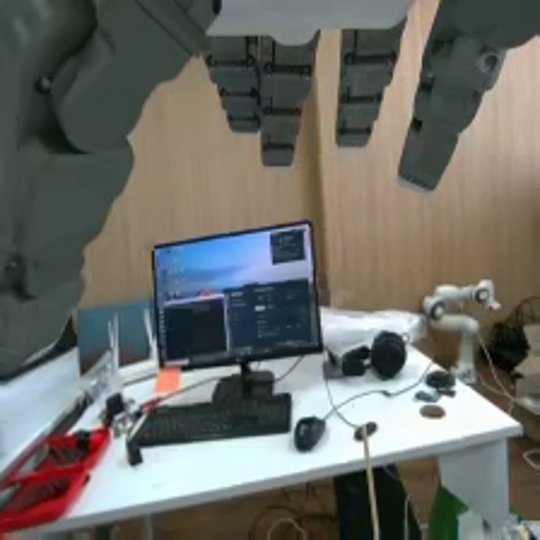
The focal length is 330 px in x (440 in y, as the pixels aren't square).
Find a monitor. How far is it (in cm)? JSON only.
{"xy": [244, 297], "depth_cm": 107.0}
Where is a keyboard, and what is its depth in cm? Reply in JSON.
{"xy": [256, 418], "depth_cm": 89.7}
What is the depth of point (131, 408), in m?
1.063
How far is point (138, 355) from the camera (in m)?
2.342
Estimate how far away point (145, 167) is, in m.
2.727
